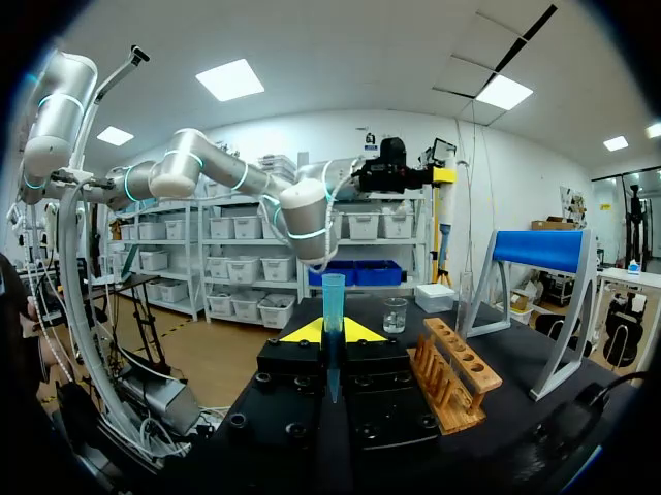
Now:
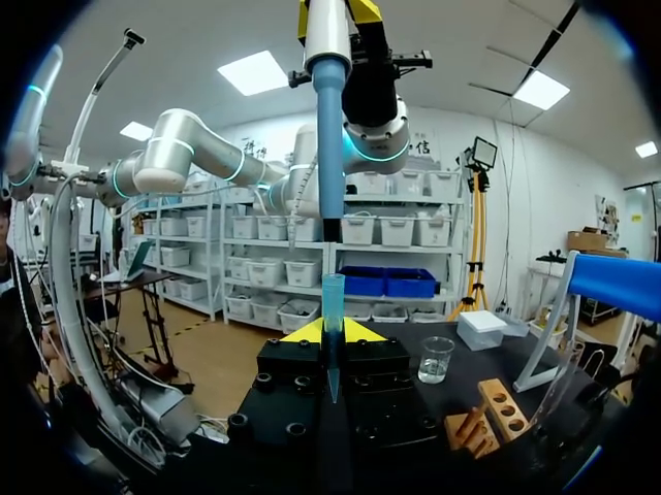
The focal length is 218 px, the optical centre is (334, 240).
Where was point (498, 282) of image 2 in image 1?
[463, 269]
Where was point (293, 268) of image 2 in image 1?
[270, 264]
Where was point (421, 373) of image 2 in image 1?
[386, 327]
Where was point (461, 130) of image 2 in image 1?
[423, 130]
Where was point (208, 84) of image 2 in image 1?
[186, 90]
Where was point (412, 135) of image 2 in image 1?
[377, 137]
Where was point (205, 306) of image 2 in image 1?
[187, 307]
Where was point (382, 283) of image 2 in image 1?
[352, 274]
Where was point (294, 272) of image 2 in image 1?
[271, 268]
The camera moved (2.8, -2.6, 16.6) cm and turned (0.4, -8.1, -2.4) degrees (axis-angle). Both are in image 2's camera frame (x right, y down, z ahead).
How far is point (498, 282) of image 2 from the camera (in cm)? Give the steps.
Match in image 1: (463, 269)
Lens distortion: too large to triangulate
Estimated depth ≈ 199.1 cm
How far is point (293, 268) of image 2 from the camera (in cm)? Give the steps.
Match in image 1: (270, 264)
Lens distortion: small
With the camera's turn undone = (270, 264) rotated by (-0.4, 8.1, 2.4) degrees = (301, 263)
Disparity in x = 301 - 293 = 8 px, too small to triangulate
Estimated depth ≈ 196.1 cm
